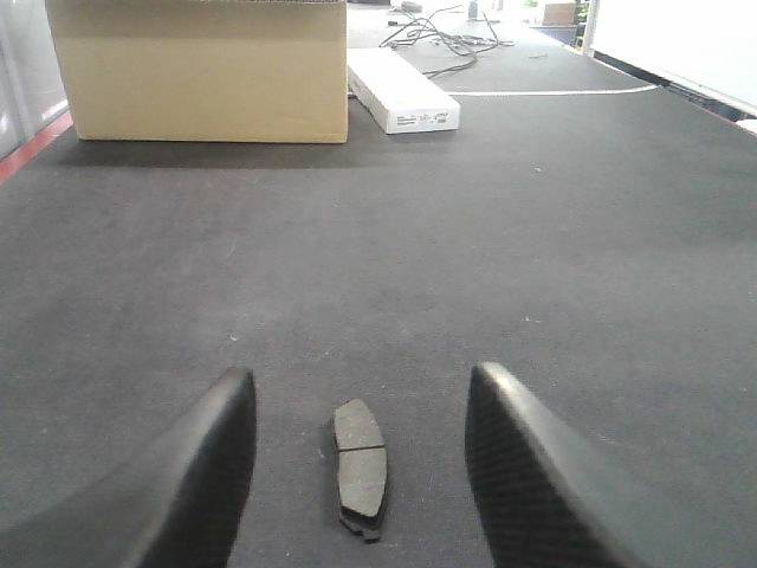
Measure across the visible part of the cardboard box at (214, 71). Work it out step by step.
Real span ≈ 44.7 cm
Edge pixels: (62, 71), (345, 71)
Span in pixels = 345 - 62 = 283 px
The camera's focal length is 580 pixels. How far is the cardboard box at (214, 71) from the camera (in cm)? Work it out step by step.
Distance = focal length * real span / span in pixels = 580 * 44.7 / 283 = 91.6 cm
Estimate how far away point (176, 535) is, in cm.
6.7
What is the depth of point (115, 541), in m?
0.06
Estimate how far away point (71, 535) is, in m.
0.06
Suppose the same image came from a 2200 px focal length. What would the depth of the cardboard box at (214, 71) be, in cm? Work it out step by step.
Distance = focal length * real span / span in pixels = 2200 * 44.7 / 283 = 347.5 cm
